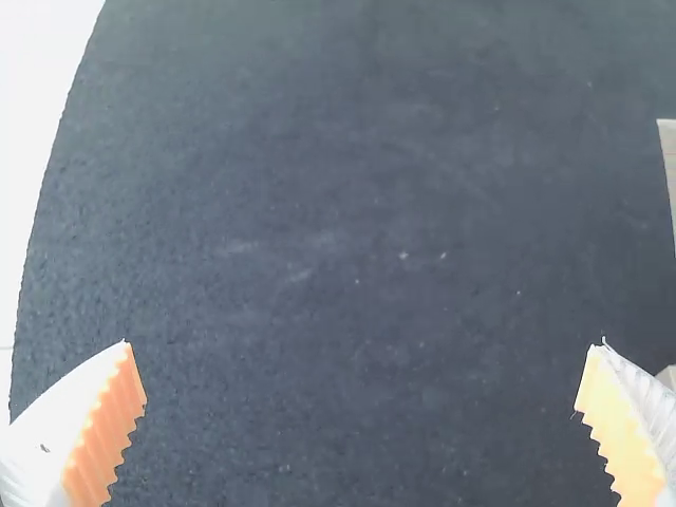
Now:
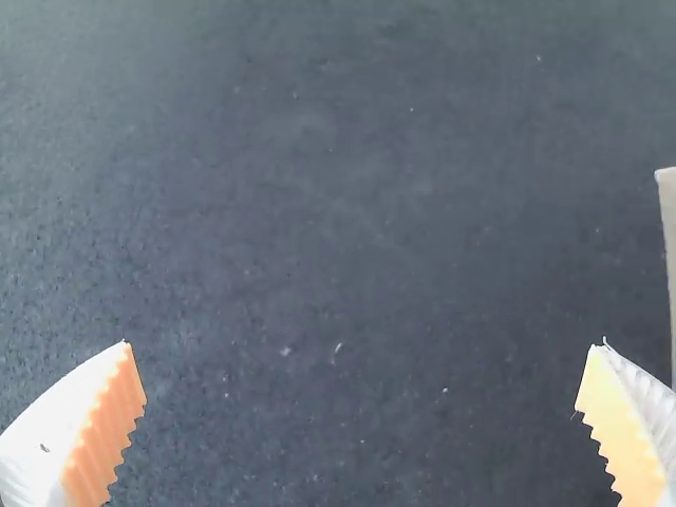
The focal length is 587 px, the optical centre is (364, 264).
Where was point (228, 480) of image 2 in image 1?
[352, 344]
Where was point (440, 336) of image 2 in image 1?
[515, 257]
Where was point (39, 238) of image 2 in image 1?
[197, 166]
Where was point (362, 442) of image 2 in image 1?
[457, 322]
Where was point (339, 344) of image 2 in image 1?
[444, 253]
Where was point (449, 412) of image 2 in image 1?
[520, 308]
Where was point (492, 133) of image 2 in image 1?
[554, 130]
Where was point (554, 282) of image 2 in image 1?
[595, 231]
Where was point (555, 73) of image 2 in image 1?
[601, 94]
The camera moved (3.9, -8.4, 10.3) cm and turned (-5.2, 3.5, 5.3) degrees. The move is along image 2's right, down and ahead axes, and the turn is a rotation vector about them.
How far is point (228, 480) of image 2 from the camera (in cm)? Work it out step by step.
Same point in image 1: (352, 344)
Lens distortion: too large to triangulate
Depth by eye ≈ 25.3 cm
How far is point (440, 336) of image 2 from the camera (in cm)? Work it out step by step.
Same point in image 1: (515, 257)
Lens distortion: small
With the camera's turn undone = (515, 257) rotated by (5.2, -3.5, -5.3) degrees = (474, 192)
Parallax in y = 192 - 336 = -144 px
Pixels from centre = 192 - 264 = -72 px
Depth = (focal length × move down - pixels from centre × move ahead) / parallax = (587 × (-8.4) - (-72) × 10.3) / (-144) = (-4930.8 - (-741.6)) / (-144) = -4189.2 / (-144) = 29.1 cm
